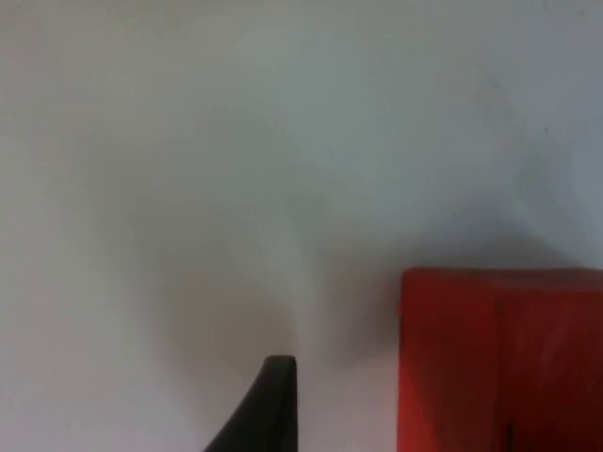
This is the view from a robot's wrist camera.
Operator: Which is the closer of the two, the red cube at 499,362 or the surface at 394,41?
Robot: The red cube at 499,362
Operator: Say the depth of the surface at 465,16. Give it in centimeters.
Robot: 14.0 cm
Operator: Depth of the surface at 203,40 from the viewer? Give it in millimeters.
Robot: 132 mm
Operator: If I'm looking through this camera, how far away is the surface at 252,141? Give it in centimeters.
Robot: 13.3 cm
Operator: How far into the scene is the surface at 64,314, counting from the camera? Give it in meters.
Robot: 0.128 m
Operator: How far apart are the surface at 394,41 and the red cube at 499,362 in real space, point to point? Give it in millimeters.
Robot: 82 mm
